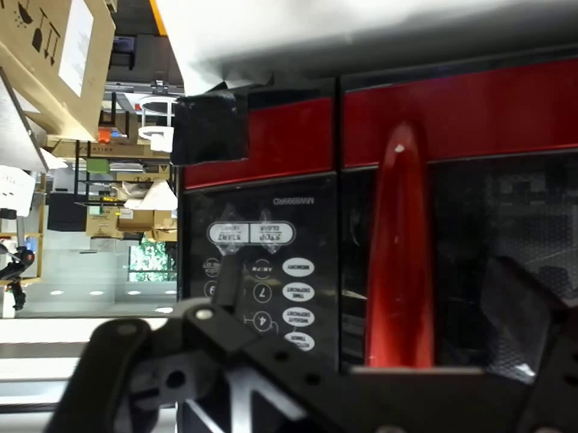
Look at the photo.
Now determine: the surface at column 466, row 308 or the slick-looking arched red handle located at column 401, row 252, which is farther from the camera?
surface at column 466, row 308
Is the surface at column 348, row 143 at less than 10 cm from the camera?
no
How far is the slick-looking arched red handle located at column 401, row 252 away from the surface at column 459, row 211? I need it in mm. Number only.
47
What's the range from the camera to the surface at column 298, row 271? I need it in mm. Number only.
222
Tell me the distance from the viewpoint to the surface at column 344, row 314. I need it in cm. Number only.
21.3
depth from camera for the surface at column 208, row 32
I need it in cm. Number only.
22.6
